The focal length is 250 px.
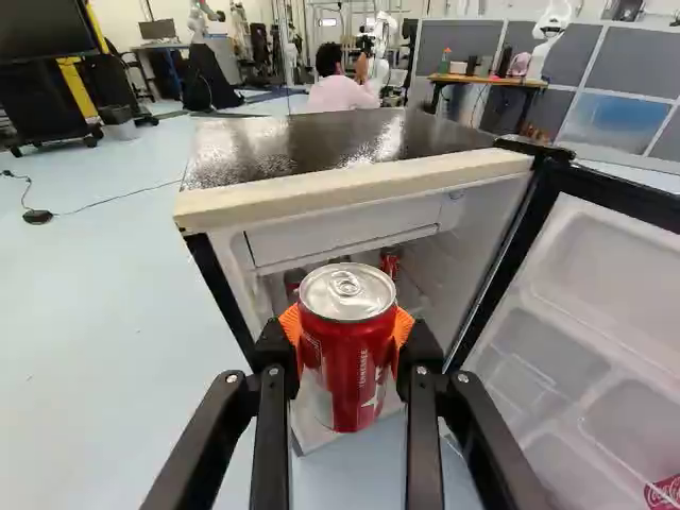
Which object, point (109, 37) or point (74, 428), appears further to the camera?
point (109, 37)

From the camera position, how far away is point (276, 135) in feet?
1.395

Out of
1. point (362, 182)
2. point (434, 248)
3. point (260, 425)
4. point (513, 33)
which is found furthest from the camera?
point (513, 33)

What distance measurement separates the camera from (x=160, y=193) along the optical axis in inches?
80.73

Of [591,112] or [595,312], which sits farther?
[591,112]

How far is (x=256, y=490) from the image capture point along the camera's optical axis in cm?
8.0

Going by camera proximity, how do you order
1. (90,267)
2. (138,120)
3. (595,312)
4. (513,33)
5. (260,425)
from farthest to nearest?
(138,120), (513,33), (90,267), (595,312), (260,425)

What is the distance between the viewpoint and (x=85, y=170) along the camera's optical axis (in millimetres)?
2461

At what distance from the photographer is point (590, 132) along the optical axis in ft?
8.927

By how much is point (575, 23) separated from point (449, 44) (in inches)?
45.22

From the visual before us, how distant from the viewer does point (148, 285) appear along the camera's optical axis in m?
1.252

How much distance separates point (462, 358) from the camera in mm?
609

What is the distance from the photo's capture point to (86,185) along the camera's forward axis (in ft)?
7.193

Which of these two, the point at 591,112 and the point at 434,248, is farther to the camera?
the point at 591,112

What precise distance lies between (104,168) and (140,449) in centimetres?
298.0

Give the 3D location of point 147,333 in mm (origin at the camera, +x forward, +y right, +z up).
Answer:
(1037, -840, -270)

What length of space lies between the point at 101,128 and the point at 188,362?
433.9 cm

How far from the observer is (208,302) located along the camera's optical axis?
117.5cm

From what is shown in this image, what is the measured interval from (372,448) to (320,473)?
163 mm

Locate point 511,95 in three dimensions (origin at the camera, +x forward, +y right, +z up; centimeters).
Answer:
(273.9, 174.0, 187.7)

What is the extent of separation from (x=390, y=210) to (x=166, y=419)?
3.101 feet

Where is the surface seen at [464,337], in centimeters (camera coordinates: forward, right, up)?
(58.1, 25.8, -15.9)

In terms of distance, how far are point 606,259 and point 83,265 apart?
6.812ft
